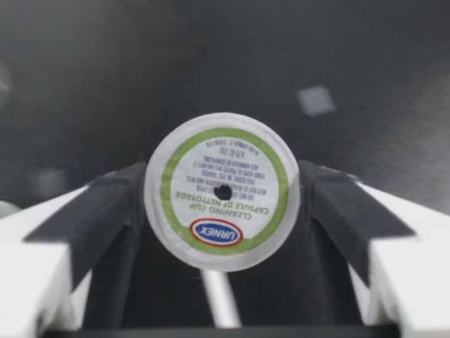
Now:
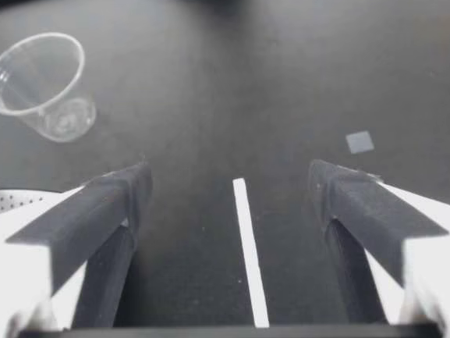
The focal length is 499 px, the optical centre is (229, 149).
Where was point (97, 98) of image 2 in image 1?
[10, 59]
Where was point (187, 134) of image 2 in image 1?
[121, 101]
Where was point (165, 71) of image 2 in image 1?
[87, 18]
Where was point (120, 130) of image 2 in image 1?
[43, 100]
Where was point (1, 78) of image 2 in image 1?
out of view
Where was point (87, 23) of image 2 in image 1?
out of view
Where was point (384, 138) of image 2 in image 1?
[345, 94]
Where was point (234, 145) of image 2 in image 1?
[175, 112]
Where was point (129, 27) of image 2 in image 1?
out of view
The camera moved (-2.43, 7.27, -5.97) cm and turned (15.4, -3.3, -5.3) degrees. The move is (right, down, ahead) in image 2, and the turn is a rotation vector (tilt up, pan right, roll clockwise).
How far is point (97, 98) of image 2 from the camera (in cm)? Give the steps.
In image 1: (10, 59)
Lens distortion: small
Without the rotation = (10, 59) rotated by (-15.4, 3.3, 5.3) degrees = (50, 177)
Parallax in y = 177 − 98 = 79 px
Pixels from centre = 177 − 149 = 28 px
Depth = (focal length × move down − pixels from centre × move ahead) / parallax = (499 × 7.27 − 28 × (-5.97)) / 79 = (3627.73 − (-167.16)) / 79 = 3794.89 / 79 = 48.0 cm
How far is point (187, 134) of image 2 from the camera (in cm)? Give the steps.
In image 1: (121, 101)
Lens distortion: small
Without the rotation = (121, 101) rotated by (-15.4, 3.3, 5.3) degrees = (149, 227)
Parallax in y = 227 − 134 = 93 px
Pixels from centre = 227 − 149 = 78 px
Depth = (focal length × move down − pixels from centre × move ahead) / parallax = (499 × 7.27 − 78 × (-5.97)) / 93 = (3627.73 − (-465.66)) / 93 = 4093.39 / 93 = 44.0 cm
